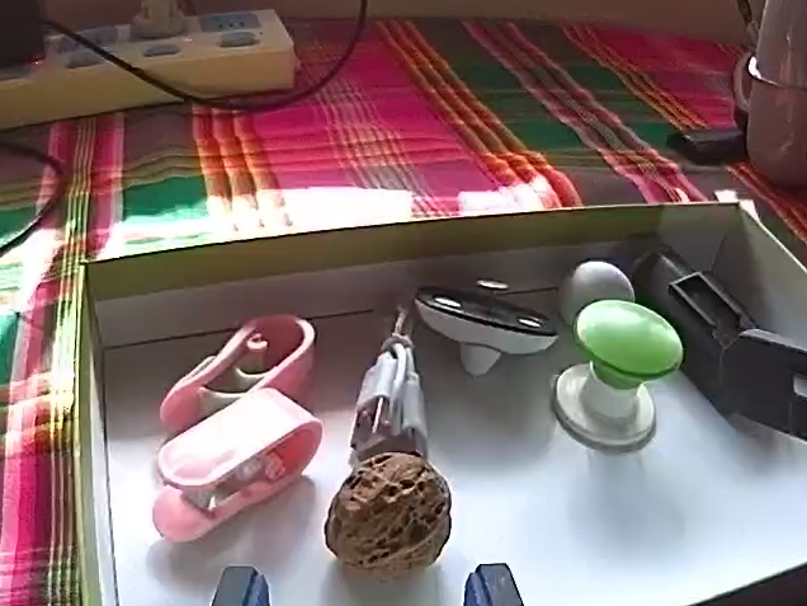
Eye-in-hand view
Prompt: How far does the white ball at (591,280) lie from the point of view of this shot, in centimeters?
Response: 24.8 cm, roughly.

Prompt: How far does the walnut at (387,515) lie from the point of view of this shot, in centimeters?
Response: 17.6 cm, roughly.

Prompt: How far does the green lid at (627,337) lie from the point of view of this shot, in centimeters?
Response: 21.6 cm, roughly.

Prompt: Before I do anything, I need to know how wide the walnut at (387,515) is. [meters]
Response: 0.029 m

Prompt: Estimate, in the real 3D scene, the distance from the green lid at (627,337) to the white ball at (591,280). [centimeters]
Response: My estimate is 3.8 cm.

